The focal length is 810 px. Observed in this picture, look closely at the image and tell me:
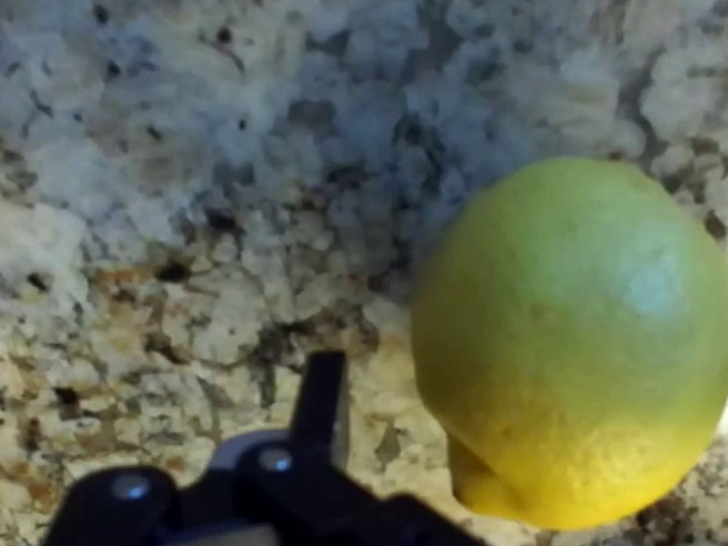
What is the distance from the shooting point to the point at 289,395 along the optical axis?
0.202 metres

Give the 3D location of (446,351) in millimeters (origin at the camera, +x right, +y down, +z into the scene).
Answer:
(14, 14, 140)

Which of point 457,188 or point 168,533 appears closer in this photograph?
point 168,533

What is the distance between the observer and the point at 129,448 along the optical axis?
0.213 m

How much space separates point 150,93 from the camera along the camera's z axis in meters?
0.176

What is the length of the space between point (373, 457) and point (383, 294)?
1.82 inches

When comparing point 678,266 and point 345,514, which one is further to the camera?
point 678,266

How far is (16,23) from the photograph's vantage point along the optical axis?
0.570 feet

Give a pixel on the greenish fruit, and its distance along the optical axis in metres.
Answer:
(576,330), 0.128 metres

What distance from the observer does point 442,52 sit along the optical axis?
0.167 metres

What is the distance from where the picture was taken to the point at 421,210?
18.1 cm

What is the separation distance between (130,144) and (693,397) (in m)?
0.126

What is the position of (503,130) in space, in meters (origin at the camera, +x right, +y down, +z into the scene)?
(0.030, -0.030, 0.172)

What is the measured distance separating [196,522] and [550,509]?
0.206 ft

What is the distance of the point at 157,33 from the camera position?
172 mm

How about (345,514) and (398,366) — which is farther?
(398,366)

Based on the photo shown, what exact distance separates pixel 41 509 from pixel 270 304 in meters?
0.092

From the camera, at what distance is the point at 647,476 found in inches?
5.28
